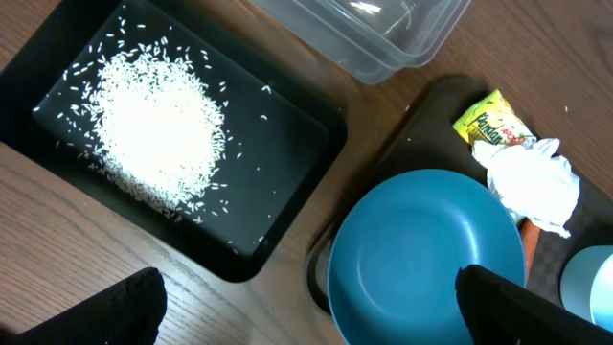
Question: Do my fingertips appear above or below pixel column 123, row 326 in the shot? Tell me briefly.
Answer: In the shot, the fingertips are above pixel column 123, row 326.

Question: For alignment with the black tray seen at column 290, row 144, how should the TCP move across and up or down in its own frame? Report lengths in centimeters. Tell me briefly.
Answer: The gripper should go 1.8 cm left and 4.3 cm down.

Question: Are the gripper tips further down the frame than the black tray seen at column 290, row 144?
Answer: Yes.

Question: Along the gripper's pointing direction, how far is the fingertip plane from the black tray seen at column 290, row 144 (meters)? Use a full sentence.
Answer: The remaining forward travel before the fingers are even with the black tray seen at column 290, row 144 is 0.235 m.

